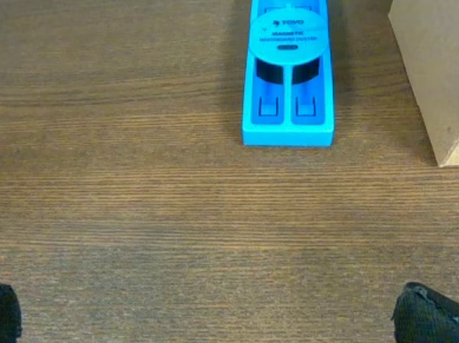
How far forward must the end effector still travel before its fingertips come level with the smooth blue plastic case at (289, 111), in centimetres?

The smooth blue plastic case at (289, 111): 14.4 cm.

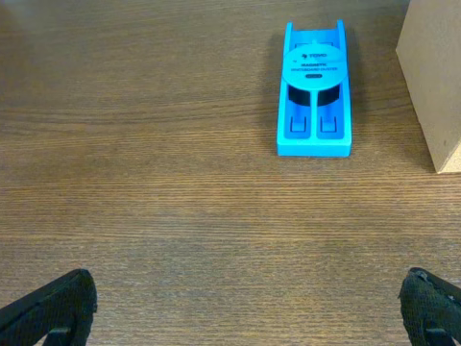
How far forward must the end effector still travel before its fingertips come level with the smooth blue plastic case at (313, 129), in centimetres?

The smooth blue plastic case at (313, 129): 14.3 cm.

